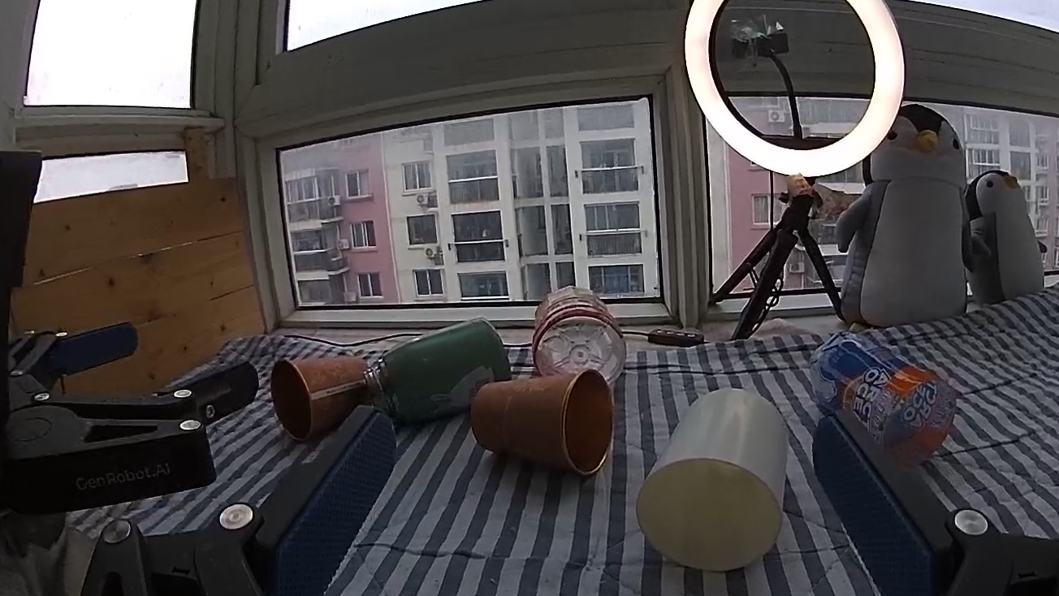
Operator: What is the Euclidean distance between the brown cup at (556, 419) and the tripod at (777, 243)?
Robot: 0.364 m
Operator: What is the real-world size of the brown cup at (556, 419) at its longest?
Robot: 0.100 m
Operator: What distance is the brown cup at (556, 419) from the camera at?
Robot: 0.305 m
